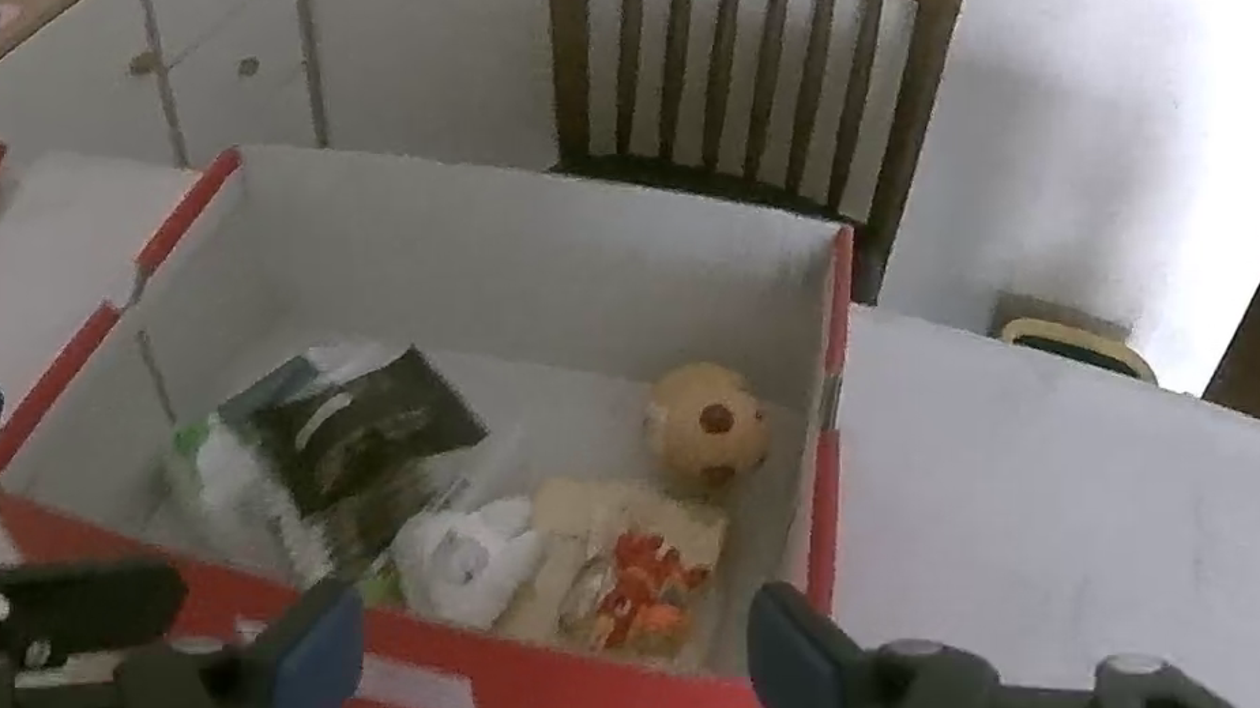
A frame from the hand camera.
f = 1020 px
<question>width of the tan spotted round toy? Reply in plain English.</question>
<answer>Maybe 1.8in.</answer>
<question>Which of the tan spotted round toy and the red shoebox is at the front, depth-wise? Reply in plain English.</question>
<answer>The tan spotted round toy is in front.</answer>
<question>The tan spotted round toy at (706, 426) from the red shoebox at (548, 298), distance? Reply in plain English.</question>
<answer>Straight line: 4.2in.</answer>
